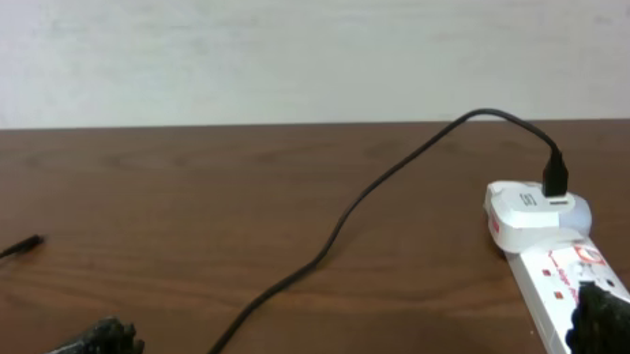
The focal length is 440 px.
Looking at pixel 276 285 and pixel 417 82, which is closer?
pixel 276 285

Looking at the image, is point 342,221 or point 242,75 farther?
point 242,75

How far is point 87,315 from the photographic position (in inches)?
13.20

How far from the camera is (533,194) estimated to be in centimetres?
32.4

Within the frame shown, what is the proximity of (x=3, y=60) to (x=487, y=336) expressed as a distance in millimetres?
690

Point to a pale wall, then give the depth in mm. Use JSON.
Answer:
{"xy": [311, 22], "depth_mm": 549}

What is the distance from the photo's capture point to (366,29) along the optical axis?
545 mm

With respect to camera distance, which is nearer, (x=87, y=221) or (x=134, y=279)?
(x=134, y=279)

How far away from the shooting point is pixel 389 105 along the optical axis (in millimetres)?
592

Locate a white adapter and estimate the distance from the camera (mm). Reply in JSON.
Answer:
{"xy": [529, 211], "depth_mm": 310}

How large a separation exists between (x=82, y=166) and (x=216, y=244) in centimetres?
26.1

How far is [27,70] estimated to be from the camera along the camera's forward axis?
624 millimetres

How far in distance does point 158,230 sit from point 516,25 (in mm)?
466

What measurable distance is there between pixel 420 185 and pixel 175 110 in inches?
14.40

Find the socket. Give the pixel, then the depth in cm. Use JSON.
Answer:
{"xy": [552, 294], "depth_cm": 28.0}

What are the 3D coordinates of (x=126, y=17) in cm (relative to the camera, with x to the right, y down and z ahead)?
(-23.9, -20.3, 57.2)

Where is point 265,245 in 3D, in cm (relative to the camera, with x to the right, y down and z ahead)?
(-4.3, 6.1, 39.2)

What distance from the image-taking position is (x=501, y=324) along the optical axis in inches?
11.65

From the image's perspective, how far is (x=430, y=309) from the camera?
1.026 ft

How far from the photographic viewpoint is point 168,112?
2.077 ft
